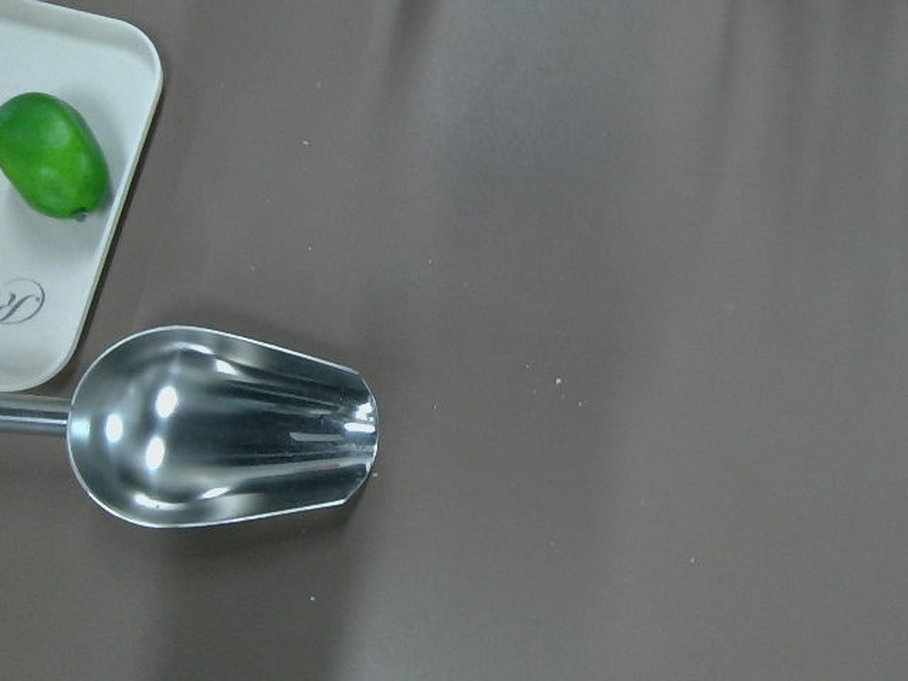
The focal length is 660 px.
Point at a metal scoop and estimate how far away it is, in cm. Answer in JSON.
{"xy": [193, 426], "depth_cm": 33.8}
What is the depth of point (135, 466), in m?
0.328
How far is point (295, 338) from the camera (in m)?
0.369
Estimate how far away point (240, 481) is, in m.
0.339
